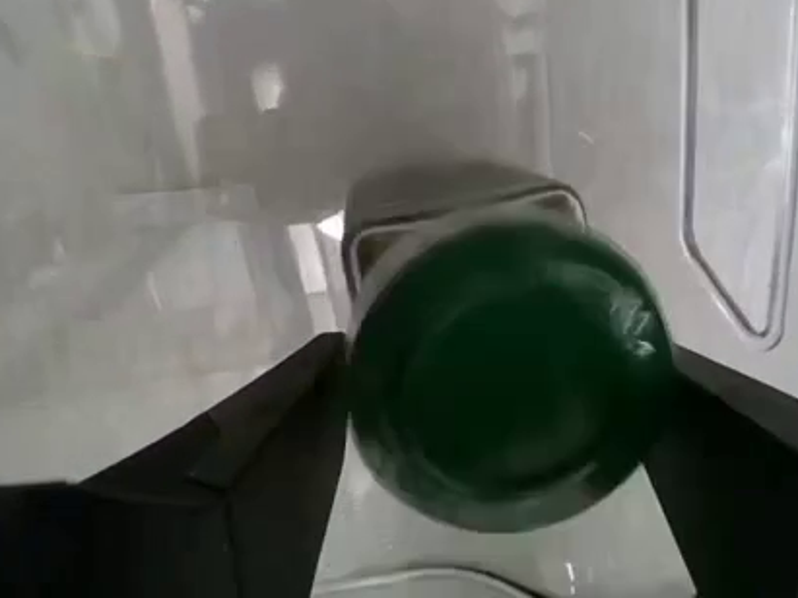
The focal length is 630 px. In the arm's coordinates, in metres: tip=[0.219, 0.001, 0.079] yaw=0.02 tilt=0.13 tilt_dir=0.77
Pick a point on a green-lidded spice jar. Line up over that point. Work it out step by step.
Green-lidded spice jar: at (505, 371)
Going straight down, the gripper lands at: (490, 359)
Offset right in the picture ≈ -0.003 m
Offset up in the picture ≈ 0.010 m
Picture right, in the arm's axes = (cos(yaw), sin(yaw)) = (cos(0.02), sin(0.02)) = (1.000, 0.020)
Picture up, in the arm's axes = (-sin(yaw), cos(yaw)) = (-0.020, 1.000)
Move = offset right · picture right + offset up · picture up = -0.003 · (1.000, 0.020) + 0.010 · (-0.020, 1.000) = (-0.003, 0.010) m
Goal = tip + move = (0.219, 0.001) + (-0.003, 0.010) = (0.216, 0.011) m
Distance to move = √((-0.003)² + 0.010²) = 0.010 m
Lined up before the move (within 0.02 m)? 0.010 < 0.02, so yes
